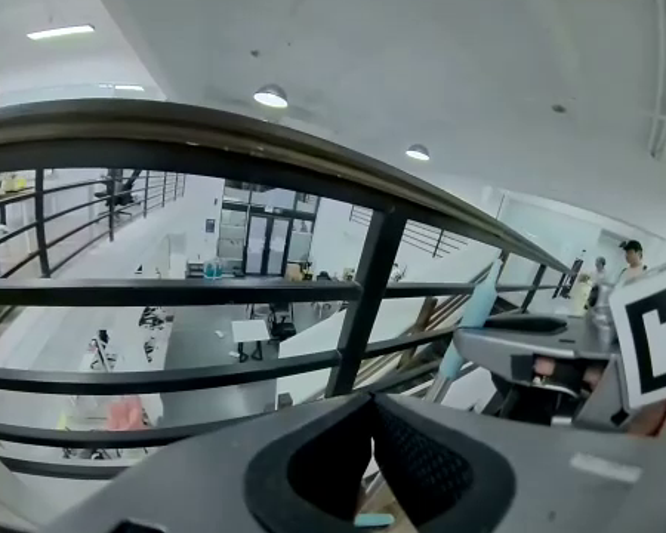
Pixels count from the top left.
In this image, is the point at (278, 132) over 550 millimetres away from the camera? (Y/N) N
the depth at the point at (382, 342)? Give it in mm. 581 millimetres
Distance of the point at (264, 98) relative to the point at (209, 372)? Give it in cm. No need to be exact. 394 centimetres
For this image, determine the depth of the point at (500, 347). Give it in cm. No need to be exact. 13 centimetres
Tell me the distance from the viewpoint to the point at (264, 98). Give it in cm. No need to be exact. 304 centimetres
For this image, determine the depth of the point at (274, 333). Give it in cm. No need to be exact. 494 centimetres
